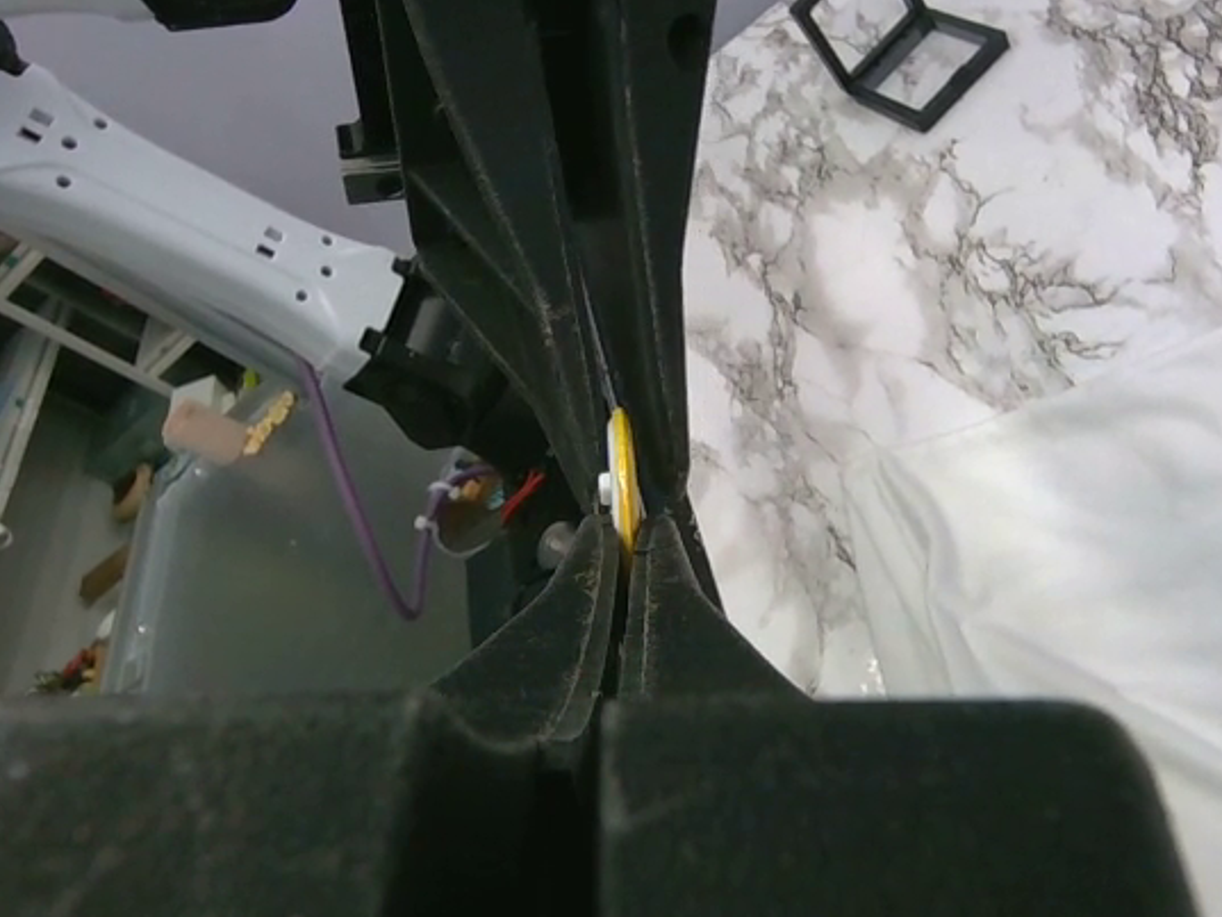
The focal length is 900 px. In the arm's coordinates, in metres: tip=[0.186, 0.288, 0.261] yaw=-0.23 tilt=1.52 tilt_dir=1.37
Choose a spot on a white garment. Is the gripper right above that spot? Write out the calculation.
White garment: at (1157, 544)
Going straight down, the gripper lands at: (1048, 814)
Gap right in the image ≈ 0.064 m
Gap up in the image ≈ 0.086 m
Image right, in the arm's axes = (cos(yaw), sin(yaw)) = (cos(-0.23), sin(-0.23)) = (0.974, -0.228)
Image up, in the arm's axes = (-sin(yaw), cos(yaw)) = (0.228, 0.974)
Move = gap right × image right + gap up × image up = 0.064 × (0.974, -0.228) + 0.086 × (0.228, 0.974) = (0.082, 0.069) m
New position = tip + move = (0.186, 0.288) + (0.082, 0.069) = (0.268, 0.357) m
Length of the move = √(0.082² + 0.069²) = 0.107 m
Lined up (within 0.02 m)? 0.107 ≥ 0.02, so no
